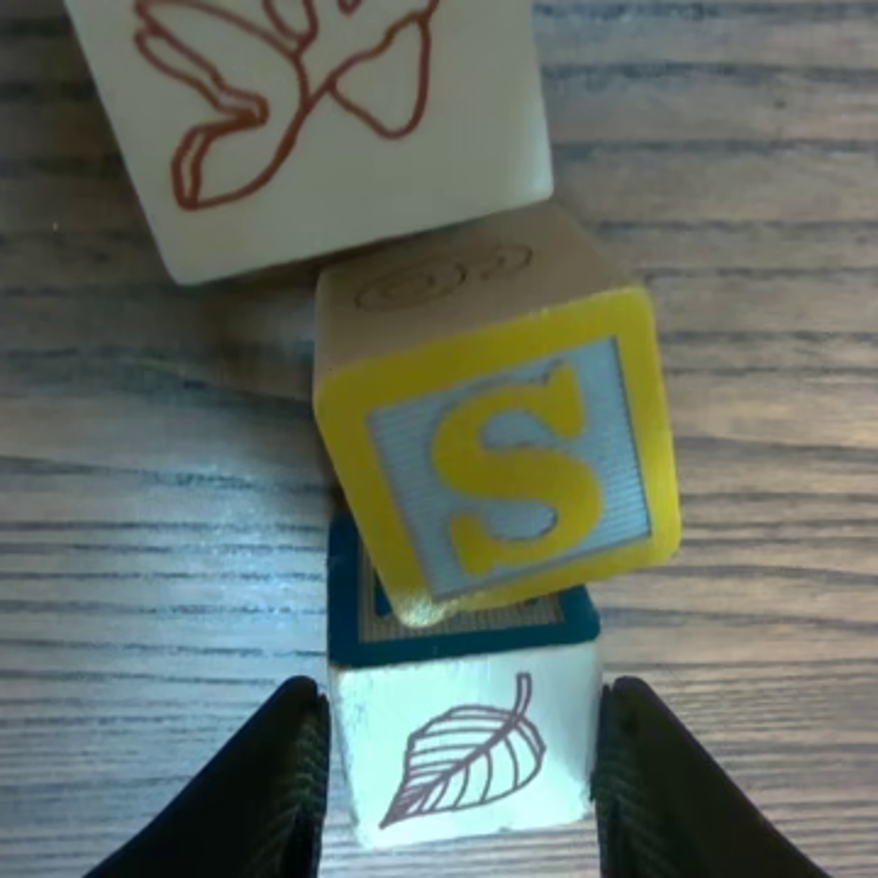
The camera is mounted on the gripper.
Prompt: Gripper tips nearest to the leaf drawing at [476, 752] or the wooden block at [330, 123]?
Response: leaf drawing

Prompt: Find how much the reddish-brown drawing at [340, 49] is above or below the end effector axis, per the wrist camera. [cm]
Response: up 7.2

Prompt: Q: lateral offset of the reddish-brown drawing at [340, 49] from the end effector's fingertips. [cm]
Response: left 0.7

